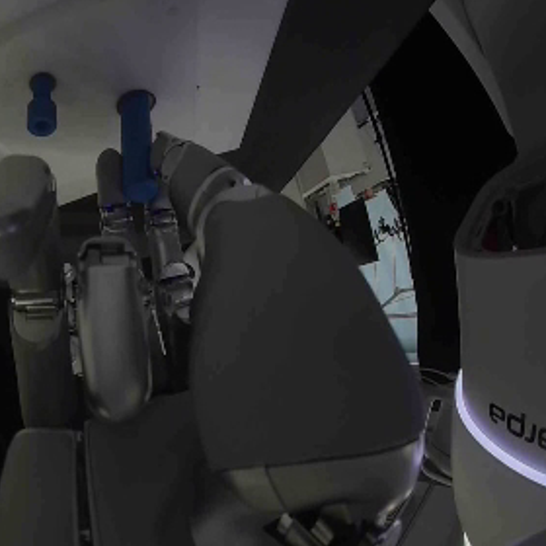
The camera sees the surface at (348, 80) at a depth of 19.9 cm.
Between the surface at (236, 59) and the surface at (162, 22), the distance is 5.6 cm.
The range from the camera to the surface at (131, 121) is 10.8 cm.
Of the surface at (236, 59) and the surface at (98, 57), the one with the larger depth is the surface at (236, 59).
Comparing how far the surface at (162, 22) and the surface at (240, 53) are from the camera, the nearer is the surface at (162, 22).
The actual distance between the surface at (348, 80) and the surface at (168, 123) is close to 15.4 cm.
